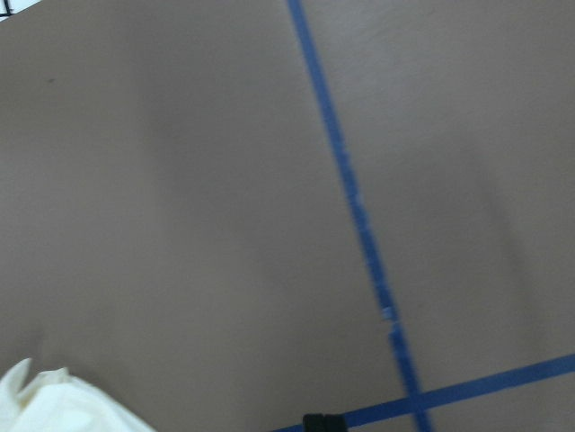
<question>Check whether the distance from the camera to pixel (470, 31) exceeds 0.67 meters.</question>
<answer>Nope</answer>
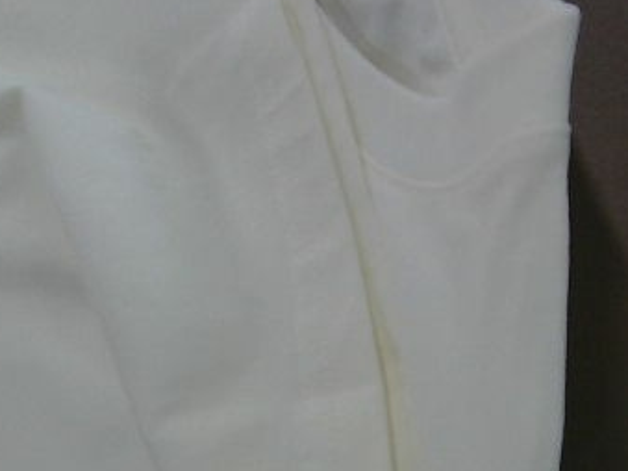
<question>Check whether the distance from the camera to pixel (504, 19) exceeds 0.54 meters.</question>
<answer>Nope</answer>
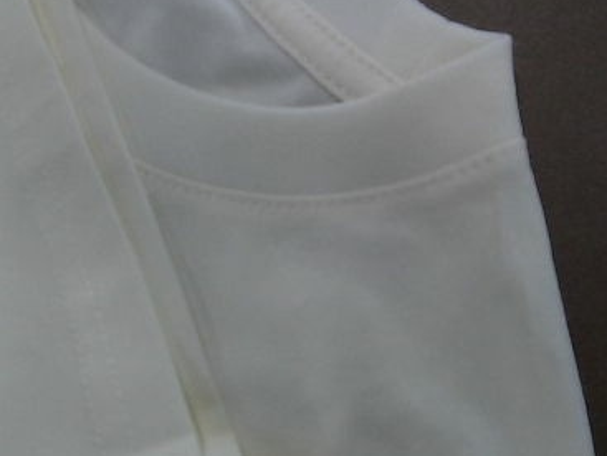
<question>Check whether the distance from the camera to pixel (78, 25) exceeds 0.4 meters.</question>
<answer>Nope</answer>
